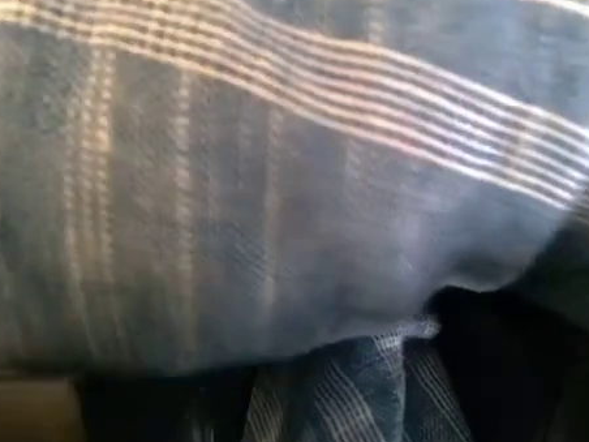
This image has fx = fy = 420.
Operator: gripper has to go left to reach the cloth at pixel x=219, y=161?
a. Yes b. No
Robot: a.
